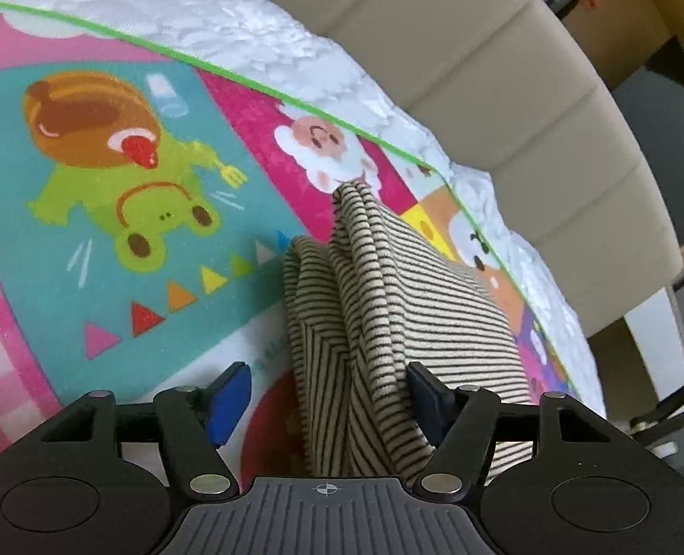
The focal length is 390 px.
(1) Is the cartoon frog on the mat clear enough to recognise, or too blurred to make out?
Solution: Clear enough to recognise
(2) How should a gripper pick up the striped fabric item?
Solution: Pinch a raised fold of the fabric gently between the fingers and lift it slowly.
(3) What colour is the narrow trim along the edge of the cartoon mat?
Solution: The trim along the mat's edge is bright green.
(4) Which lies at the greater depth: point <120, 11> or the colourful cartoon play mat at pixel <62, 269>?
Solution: point <120, 11>
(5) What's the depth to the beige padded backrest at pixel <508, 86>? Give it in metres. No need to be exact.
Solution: 0.54
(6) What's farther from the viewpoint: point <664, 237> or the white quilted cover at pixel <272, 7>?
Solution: point <664, 237>
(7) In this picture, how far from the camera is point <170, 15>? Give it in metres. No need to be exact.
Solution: 0.28
